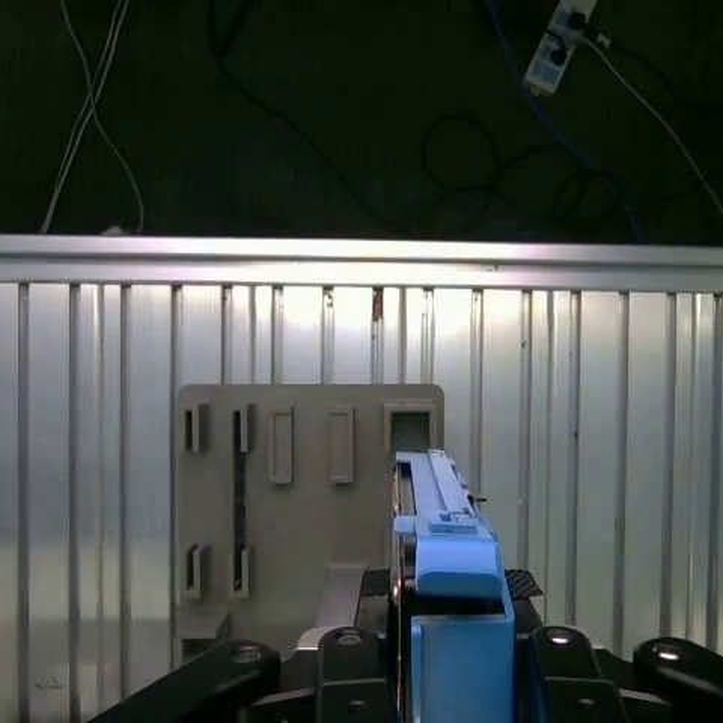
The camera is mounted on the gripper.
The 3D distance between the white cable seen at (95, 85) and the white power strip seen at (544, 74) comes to 98.1 cm.
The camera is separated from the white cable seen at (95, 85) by 128.7 cm.
